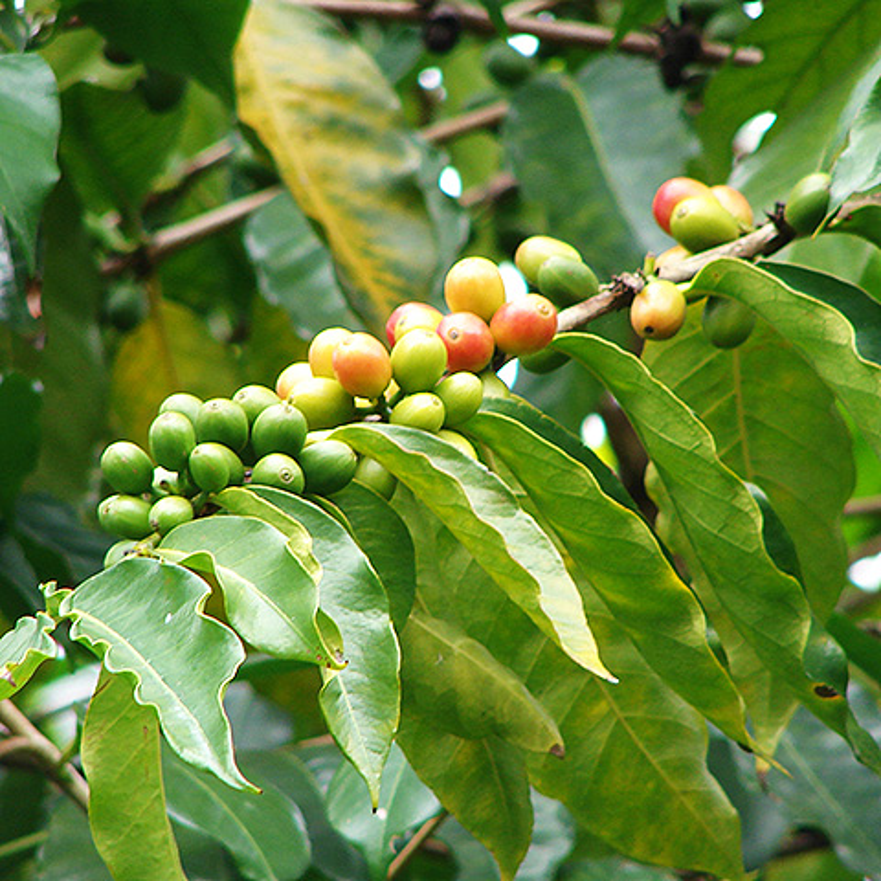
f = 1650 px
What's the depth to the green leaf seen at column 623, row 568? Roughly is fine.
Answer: It's roughly 0.35m from the lens.
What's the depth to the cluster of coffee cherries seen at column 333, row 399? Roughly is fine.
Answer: It's roughly 0.36m from the lens.
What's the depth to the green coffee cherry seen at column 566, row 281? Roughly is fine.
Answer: It's roughly 0.39m from the lens.
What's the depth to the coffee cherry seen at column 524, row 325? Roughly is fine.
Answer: It's roughly 0.37m from the lens.
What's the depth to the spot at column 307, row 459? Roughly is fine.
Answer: It's roughly 0.34m from the lens.
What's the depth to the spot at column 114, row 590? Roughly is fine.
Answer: It's roughly 0.31m from the lens.
